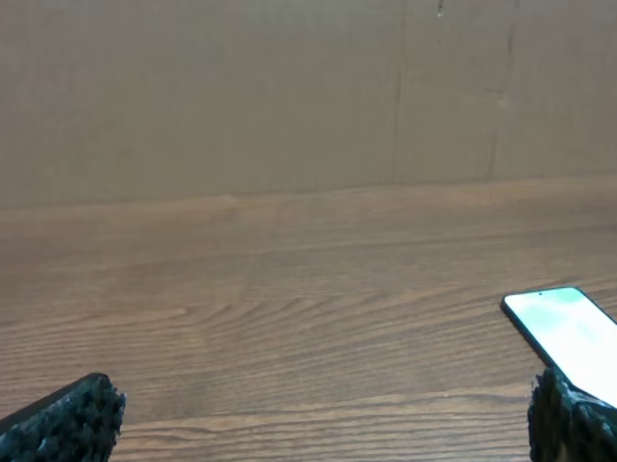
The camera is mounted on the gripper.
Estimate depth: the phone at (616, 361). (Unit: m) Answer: 0.317
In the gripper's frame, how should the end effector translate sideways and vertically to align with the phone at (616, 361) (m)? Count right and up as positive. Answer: [+0.208, -0.145]
